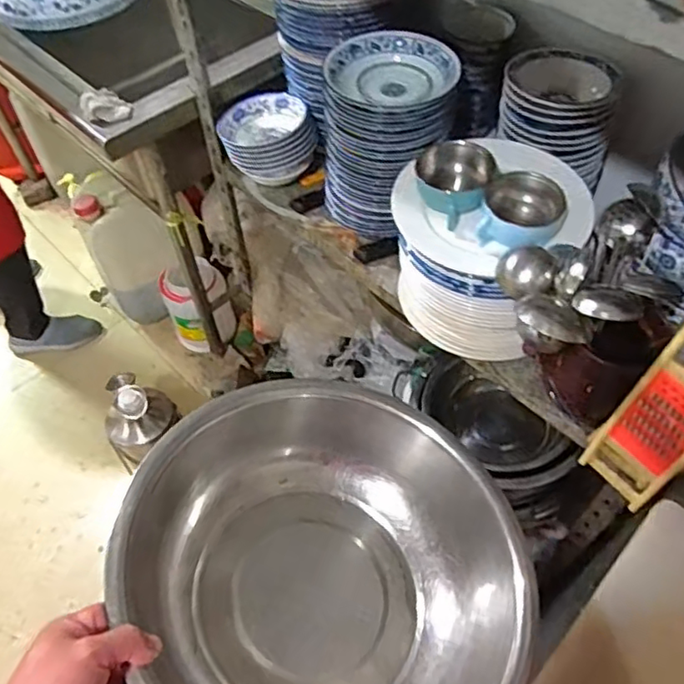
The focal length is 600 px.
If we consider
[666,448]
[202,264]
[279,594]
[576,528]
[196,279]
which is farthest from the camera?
[202,264]

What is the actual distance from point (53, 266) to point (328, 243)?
157.4 centimetres

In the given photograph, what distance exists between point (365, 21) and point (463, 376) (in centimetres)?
66.2

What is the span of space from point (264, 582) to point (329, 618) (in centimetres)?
7.3

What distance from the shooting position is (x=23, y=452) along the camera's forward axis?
1731 millimetres

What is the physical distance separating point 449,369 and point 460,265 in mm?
305

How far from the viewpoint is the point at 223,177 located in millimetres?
1307

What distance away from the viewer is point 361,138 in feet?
3.22

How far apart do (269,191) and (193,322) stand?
679 mm

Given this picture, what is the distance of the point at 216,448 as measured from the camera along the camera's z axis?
0.59 meters

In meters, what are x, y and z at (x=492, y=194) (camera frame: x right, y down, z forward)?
(0.209, -0.204, 0.835)

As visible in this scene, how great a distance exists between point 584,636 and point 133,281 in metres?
1.53

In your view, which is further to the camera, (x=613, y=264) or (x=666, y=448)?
(x=613, y=264)

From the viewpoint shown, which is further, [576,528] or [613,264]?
[576,528]

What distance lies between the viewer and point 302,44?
1.11 metres

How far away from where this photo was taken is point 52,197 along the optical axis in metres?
2.48

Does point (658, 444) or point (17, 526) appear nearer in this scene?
point (658, 444)

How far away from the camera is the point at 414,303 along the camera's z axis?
3.159ft

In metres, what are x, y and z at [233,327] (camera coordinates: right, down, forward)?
(-0.350, -0.047, 1.937)

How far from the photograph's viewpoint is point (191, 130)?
1.31 metres

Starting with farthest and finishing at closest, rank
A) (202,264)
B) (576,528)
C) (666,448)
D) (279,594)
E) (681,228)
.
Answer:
1. (202,264)
2. (576,528)
3. (681,228)
4. (666,448)
5. (279,594)

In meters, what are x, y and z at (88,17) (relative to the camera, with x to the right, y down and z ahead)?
(-0.599, -0.764, 1.421)

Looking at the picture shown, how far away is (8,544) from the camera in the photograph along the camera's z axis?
1.60 meters
